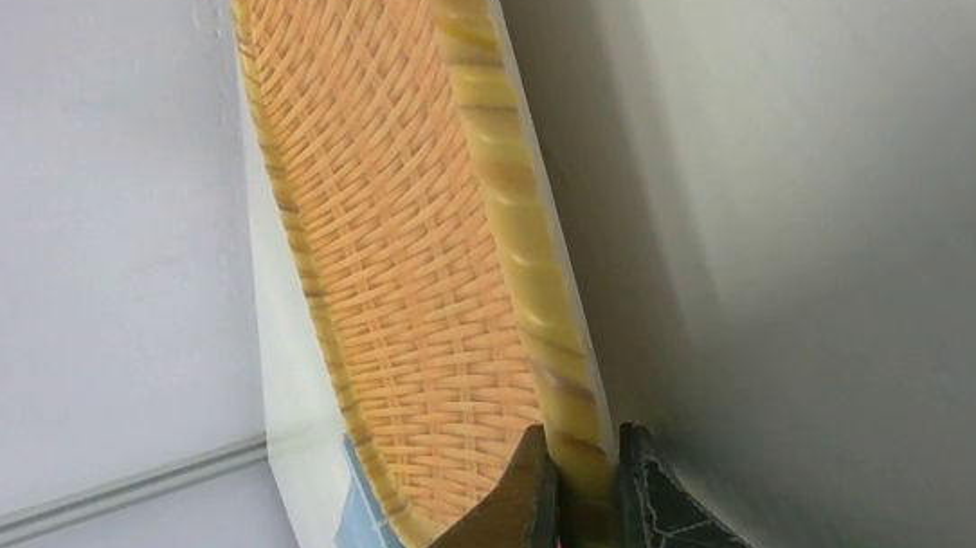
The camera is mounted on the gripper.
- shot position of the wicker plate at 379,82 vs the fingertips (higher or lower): Higher.
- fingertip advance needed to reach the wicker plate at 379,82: 9.6 centimetres.
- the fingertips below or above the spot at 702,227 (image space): Below.
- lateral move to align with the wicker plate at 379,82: 5.5 centimetres to the left.
